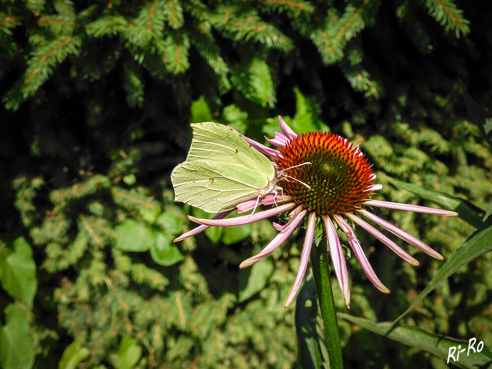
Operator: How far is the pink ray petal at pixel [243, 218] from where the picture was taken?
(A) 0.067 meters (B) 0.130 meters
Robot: B
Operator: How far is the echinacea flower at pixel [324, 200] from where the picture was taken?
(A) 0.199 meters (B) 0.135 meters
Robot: B
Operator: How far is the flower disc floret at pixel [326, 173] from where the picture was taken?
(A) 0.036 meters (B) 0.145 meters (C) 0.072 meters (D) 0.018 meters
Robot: B
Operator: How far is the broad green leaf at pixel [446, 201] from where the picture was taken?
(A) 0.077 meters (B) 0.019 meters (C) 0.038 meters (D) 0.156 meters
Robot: D
